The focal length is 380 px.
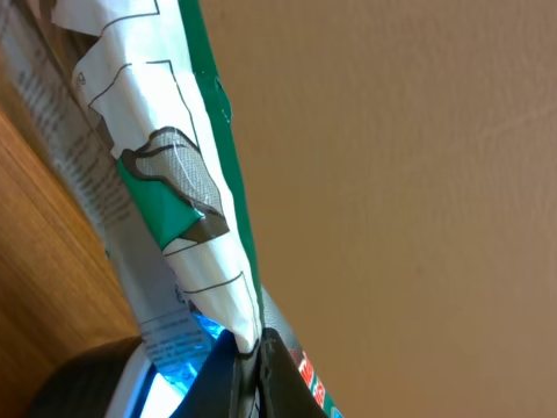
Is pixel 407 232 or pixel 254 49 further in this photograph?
pixel 407 232

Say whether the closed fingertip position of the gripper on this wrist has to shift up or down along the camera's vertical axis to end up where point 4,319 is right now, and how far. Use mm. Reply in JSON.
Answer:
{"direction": "down", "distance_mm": 25}

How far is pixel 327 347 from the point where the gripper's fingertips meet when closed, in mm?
240

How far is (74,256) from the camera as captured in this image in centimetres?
25.3

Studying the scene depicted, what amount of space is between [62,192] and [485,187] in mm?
289

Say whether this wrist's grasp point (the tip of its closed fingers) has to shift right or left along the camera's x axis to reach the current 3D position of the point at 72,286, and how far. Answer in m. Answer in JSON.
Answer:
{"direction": "left", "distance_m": 0.130}

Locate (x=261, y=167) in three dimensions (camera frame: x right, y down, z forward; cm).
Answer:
(-1.2, -2.7, 24.8)

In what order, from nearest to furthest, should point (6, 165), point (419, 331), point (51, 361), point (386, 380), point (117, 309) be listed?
point (51, 361)
point (6, 165)
point (117, 309)
point (419, 331)
point (386, 380)

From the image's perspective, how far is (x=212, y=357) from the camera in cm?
7.5

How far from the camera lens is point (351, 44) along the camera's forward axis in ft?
0.697

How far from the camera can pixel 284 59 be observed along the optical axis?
0.714 ft

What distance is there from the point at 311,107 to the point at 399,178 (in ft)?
0.238

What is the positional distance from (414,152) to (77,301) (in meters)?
0.237

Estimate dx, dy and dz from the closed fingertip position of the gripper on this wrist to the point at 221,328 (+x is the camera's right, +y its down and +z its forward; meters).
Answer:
(-0.005, -0.009, -0.015)

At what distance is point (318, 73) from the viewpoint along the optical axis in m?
0.220

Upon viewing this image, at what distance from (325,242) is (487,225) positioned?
0.348ft

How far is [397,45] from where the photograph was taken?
0.212 meters

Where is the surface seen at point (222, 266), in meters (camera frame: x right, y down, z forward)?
(-0.012, 0.012, 0.076)

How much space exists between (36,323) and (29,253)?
43mm

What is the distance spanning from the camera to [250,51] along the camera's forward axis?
0.216 m

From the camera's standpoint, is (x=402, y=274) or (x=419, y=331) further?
(x=419, y=331)

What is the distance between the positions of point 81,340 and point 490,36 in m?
0.297

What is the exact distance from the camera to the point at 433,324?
29.8 centimetres

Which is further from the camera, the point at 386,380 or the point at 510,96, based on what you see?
the point at 386,380

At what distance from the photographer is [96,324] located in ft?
0.812

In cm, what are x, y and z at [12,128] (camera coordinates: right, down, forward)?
(-18.3, -5.6, 24.4)

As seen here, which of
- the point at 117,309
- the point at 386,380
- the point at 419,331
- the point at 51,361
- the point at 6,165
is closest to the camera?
the point at 51,361
